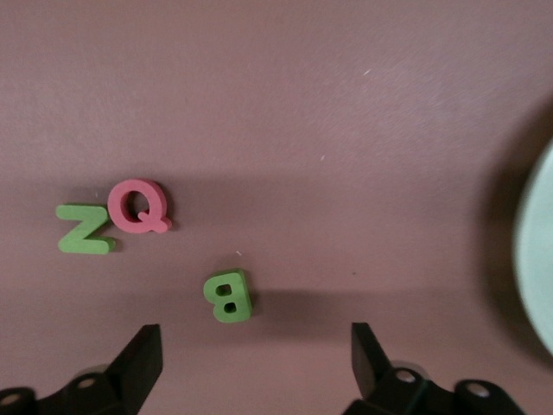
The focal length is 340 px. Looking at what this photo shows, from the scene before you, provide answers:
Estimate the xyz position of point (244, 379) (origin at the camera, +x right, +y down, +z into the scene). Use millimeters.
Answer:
(-22, 112, 219)

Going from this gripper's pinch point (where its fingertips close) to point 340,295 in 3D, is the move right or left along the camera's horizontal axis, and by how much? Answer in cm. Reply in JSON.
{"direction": "right", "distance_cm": 4.9}

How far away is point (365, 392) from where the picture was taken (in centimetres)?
12.5

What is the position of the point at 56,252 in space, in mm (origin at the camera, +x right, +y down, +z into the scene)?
(-141, 27, 210)

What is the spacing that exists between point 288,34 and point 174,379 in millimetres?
227

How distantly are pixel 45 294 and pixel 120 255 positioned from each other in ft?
0.194

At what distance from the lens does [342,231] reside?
0.200 m

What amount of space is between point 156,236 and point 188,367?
0.294 feet

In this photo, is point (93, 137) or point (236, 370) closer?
point (93, 137)

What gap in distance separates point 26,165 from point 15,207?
0.028 metres

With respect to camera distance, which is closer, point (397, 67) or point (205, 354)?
point (397, 67)

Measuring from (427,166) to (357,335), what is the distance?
10.9 cm

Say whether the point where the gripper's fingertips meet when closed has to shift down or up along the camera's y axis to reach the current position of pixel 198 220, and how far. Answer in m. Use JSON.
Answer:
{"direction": "up", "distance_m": 0.053}

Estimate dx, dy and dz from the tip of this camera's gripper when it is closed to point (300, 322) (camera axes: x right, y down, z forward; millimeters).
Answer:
(25, 12, 47)

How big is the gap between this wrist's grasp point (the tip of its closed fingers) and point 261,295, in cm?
4.6

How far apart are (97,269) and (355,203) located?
16.6cm

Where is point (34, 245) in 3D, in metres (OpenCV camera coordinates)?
(-0.155, 0.024, 0.210)

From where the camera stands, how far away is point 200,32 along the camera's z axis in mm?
186

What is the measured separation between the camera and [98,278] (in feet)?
0.695

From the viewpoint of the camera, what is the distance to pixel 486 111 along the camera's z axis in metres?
0.186

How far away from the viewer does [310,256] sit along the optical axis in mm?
204

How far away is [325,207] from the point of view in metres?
0.199

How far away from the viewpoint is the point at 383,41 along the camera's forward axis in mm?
183

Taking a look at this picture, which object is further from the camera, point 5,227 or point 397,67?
point 5,227

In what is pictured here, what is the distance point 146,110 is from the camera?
194 millimetres
